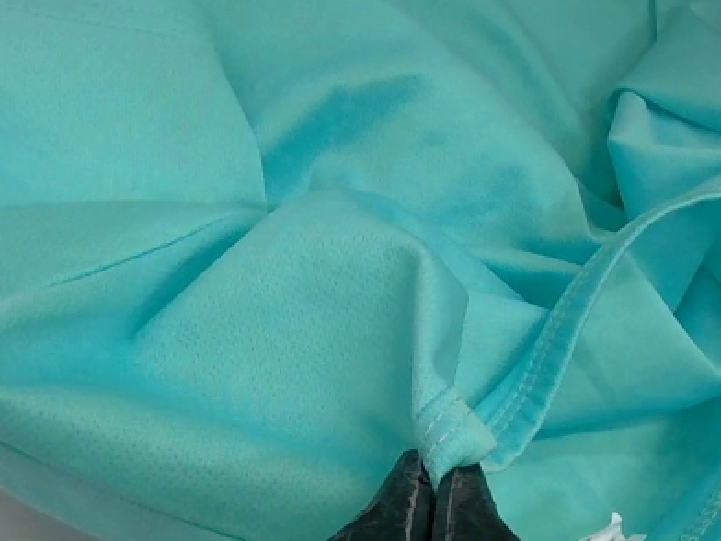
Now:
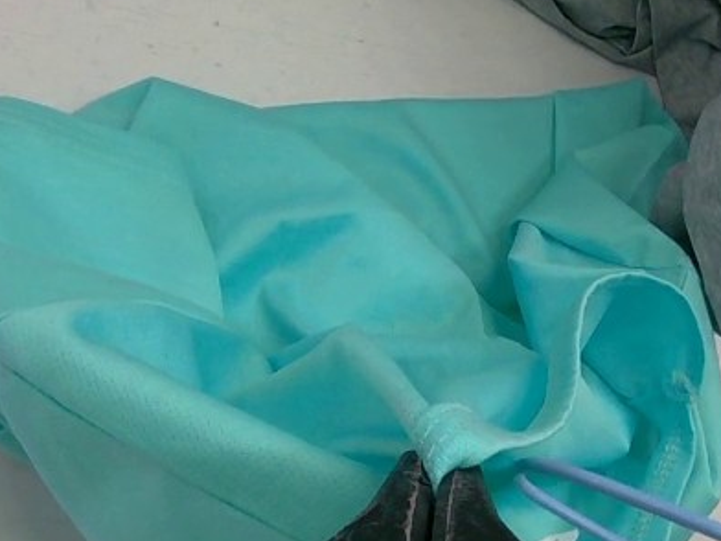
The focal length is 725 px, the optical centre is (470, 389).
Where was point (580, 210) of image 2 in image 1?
[698, 72]
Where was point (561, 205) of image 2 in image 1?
[673, 68]
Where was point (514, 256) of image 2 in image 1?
[614, 137]
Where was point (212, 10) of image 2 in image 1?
out of view
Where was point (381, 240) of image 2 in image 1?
[458, 110]
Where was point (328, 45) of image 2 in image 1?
out of view
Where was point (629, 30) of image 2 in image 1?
out of view
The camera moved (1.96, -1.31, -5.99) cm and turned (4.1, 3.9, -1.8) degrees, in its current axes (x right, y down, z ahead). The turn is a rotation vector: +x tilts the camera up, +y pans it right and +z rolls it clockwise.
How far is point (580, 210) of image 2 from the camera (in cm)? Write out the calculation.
Match in image 1: (698, 72)
Lens distortion: small
Without the rotation = (698, 72) rotated by (-4.1, -3.9, 1.8) degrees = (648, 143)
Disparity in x = 648 - 580 = 68 px
Pixels from centre = 648 - 470 = 178 px
Depth = (focal length × move right - pixels from centre × move ahead) / disparity = (725 × 1.96 - 178 × (-5.99)) / 68 = (1421 - (-1066.22)) / 68 = 2487.22 / 68 = 36.6 cm
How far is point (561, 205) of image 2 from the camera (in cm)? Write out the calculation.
Match in image 1: (673, 68)
Lens distortion: small
Without the rotation = (673, 68) rotated by (-4.1, -3.9, 1.8) degrees = (625, 138)
Disparity in y = 138 - 205 = -67 px
Pixels from centre = 138 - 389 = -251 px
Depth = (focal length × move down - pixels from centre × move ahead) / disparity = (725 × (-1.31) - (-251) × (-5.99)) / (-67) = (-949.75 - 1503.49) / (-67) = -2453.24 / (-67) = 36.6 cm
